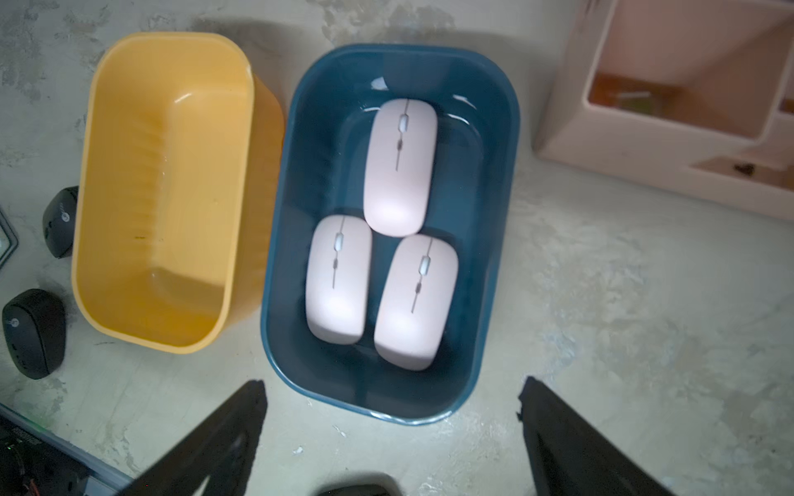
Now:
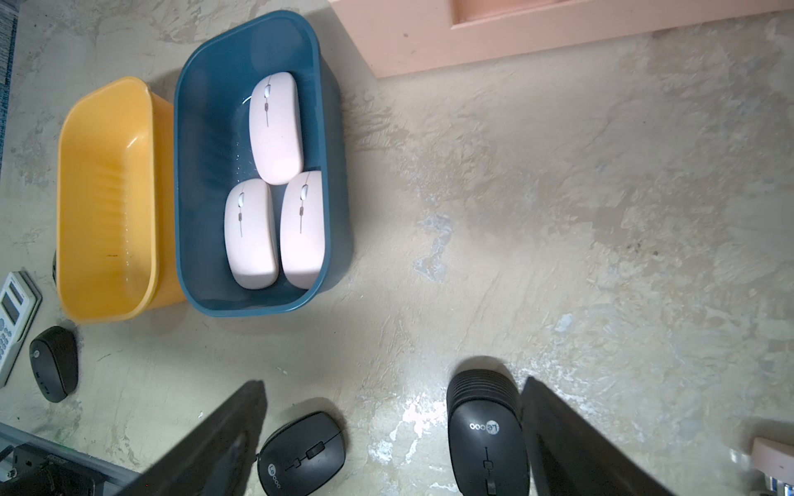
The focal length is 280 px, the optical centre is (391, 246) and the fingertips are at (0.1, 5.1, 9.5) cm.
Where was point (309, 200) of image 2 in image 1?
[430, 277]
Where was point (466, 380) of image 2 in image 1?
out of view
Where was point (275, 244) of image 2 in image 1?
[367, 306]
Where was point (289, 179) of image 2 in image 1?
[403, 235]
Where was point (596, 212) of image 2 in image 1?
[731, 393]
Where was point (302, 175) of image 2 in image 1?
[421, 238]
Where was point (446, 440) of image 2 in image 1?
out of view
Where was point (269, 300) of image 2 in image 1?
[351, 368]
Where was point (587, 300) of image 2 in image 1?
[693, 471]
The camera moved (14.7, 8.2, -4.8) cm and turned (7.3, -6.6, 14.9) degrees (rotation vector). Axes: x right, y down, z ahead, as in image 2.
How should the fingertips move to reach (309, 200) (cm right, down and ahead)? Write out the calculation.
In image 1: (430, 277)
Lens distortion: small
With the camera's turn undone = (430, 277) rotated by (-7.3, 6.6, -14.9) degrees = (476, 299)
Disparity in x = 476 - 309 = 167 px
Pixels from centre = 476 - 391 = 85 px
Depth = (focal length · move right - pixels from centre · move ahead) / disparity = (280 · 14.7 - 85 · (-4.8)) / 167 = (4116 - (-408)) / 167 = 4524 / 167 = 27.1 cm
Right of the camera ≈ -8.0 cm
Down from the camera ≈ -4.1 cm
Offset = (right, down, depth) - fingertips = (-8.0, -4.1, 27.1) - (0.1, 5.1, 9.5) = (-8.1, -9.2, 17.6) cm
Between the fingers? no
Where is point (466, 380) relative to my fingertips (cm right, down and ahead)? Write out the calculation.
In image 1: out of view, so can't triangulate
Depth by eye ≈ 22.5 cm
Right of the camera ≈ 6.0 cm
Down from the camera ≈ 10.1 cm
Offset = (right, down, depth) - fingertips = (6.0, 10.1, 22.5) - (0.1, 5.1, 9.5) = (5.9, 5.0, 13.0) cm
Between the fingers? no
